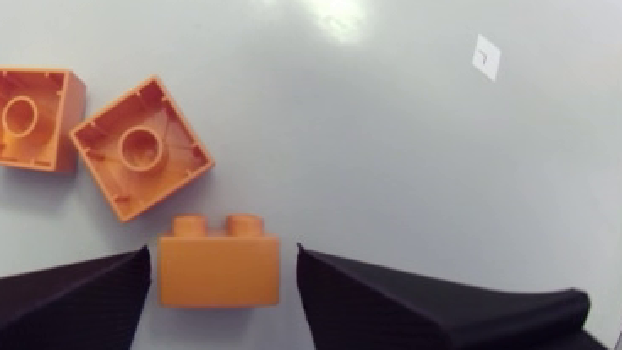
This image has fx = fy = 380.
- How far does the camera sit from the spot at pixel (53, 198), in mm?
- The spot at pixel (53, 198) sits about 110 millimeters away.
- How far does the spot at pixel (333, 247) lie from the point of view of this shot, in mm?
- 137 millimeters from the camera.
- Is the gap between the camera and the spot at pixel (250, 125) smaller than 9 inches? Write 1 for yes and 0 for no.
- 1
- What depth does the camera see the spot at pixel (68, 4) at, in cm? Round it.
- Looks like 11 centimeters.
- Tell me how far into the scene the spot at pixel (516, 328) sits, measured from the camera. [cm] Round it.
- It's roughly 4 centimeters from the lens.
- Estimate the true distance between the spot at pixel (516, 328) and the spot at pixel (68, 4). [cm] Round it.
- Roughly 16 centimeters in a straight line.
